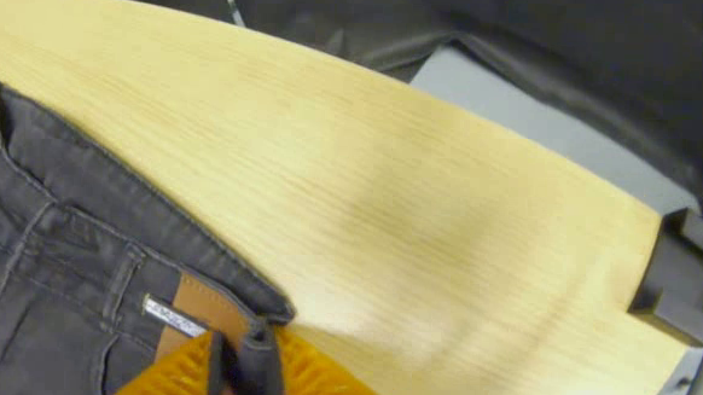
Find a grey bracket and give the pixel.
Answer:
(685, 283)

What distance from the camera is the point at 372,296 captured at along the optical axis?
0.493ft

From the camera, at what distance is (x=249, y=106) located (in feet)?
0.57

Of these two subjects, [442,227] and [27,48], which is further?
[27,48]

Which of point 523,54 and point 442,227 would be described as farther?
point 523,54

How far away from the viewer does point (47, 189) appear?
148 millimetres

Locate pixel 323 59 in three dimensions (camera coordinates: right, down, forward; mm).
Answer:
(-11, -76, 180)

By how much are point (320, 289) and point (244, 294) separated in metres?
0.03

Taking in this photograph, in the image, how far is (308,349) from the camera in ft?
0.42

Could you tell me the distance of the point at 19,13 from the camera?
0.22 metres

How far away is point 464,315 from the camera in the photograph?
146mm

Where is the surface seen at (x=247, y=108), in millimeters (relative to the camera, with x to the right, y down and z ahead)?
(-49, -49, 175)

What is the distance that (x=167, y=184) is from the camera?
6.57 inches

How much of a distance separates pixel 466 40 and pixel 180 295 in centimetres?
99.7

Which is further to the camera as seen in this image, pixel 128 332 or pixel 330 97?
pixel 330 97

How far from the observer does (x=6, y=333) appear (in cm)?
12.9

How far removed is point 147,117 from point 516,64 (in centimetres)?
102.0

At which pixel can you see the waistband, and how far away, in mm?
[256, 337], 132 mm

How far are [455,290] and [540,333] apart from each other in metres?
0.05
